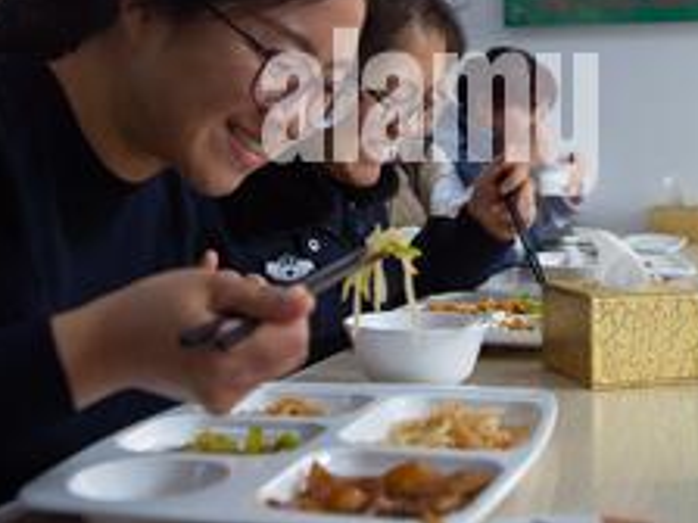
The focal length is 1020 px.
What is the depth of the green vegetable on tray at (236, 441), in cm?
74.9
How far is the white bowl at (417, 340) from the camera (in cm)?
97.2
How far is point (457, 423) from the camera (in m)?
0.787
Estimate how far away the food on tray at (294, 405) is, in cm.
85.5
